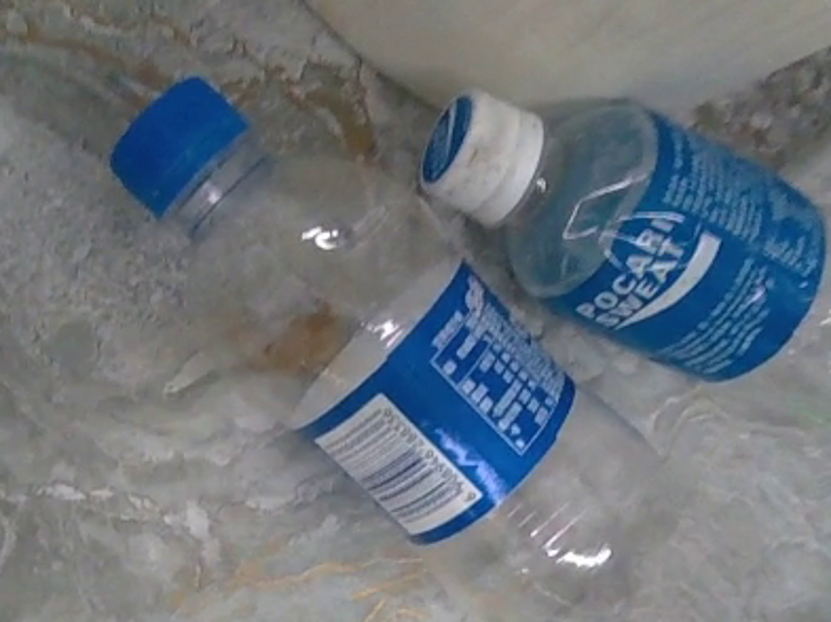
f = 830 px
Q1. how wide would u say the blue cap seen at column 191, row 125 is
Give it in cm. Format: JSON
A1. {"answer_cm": 1.8}

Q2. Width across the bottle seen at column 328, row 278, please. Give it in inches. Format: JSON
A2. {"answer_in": 2.1}

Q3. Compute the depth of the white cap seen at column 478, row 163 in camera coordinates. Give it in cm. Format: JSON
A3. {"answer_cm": 21.0}

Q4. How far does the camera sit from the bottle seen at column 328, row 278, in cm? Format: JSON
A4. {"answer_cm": 18.6}

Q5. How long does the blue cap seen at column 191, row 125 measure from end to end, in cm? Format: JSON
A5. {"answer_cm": 2.9}

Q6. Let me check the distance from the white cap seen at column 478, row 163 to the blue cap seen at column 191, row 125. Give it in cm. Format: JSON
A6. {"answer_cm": 7.3}

